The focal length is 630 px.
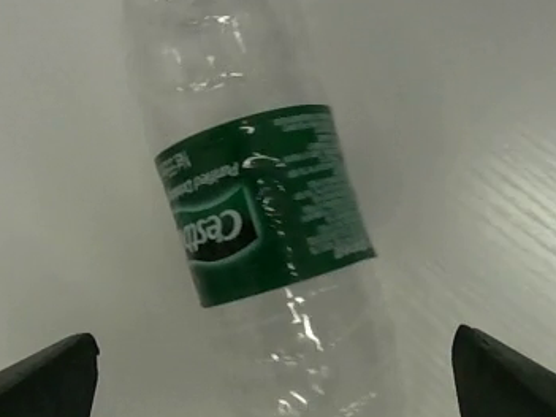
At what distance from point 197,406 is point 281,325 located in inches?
3.35

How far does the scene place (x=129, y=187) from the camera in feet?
0.898

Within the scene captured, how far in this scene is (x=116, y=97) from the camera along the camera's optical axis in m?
0.276

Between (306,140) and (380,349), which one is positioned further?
(380,349)

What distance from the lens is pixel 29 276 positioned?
0.281m

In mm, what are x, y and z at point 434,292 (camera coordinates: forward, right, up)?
(247, 63, -34)

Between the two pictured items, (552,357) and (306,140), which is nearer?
(306,140)

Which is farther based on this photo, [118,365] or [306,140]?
[118,365]

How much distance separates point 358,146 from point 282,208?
69 mm

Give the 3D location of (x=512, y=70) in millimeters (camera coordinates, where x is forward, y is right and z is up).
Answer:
(246, 91, 53)

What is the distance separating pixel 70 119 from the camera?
28.0 centimetres

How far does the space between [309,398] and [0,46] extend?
20.6cm

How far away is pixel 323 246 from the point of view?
20.2cm

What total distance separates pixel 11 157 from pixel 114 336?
0.304 ft

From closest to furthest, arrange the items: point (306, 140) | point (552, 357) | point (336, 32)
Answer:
point (306, 140), point (552, 357), point (336, 32)

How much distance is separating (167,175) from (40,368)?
108mm

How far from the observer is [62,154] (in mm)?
280

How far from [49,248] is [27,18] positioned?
10.2 centimetres

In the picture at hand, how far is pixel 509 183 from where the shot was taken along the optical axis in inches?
9.61

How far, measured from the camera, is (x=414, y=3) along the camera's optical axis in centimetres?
25.4

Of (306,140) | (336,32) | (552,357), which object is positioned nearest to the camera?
(306,140)

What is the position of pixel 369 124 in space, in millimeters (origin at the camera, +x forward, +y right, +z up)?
(255, 37, 33)

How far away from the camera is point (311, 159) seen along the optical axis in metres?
0.206
